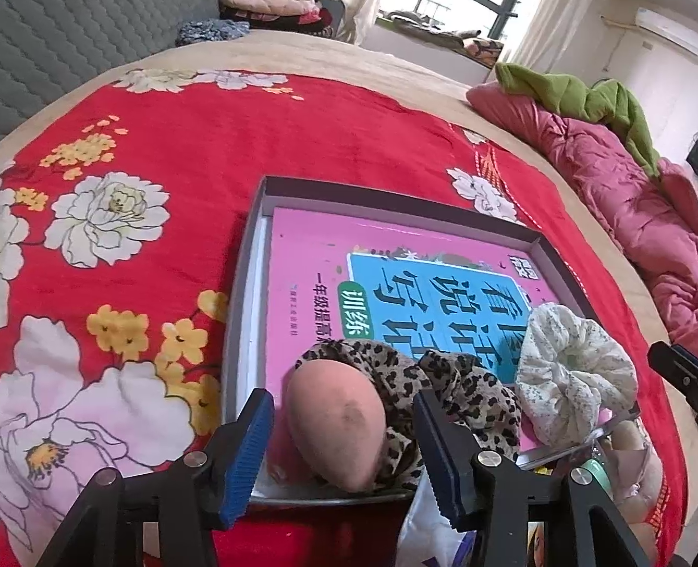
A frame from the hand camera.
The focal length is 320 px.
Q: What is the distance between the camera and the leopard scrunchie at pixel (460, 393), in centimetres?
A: It's roughly 15.0 centimetres from the lens.
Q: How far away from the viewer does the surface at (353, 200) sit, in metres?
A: Estimated at 0.268 metres.
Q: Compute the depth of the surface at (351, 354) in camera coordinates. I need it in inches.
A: That's 6.2 inches.
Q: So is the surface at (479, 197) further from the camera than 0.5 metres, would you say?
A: no
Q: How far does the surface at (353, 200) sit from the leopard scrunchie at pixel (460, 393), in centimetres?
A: Approximately 18.0 centimetres.
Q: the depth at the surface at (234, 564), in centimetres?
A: I'd say 8.4 centimetres.
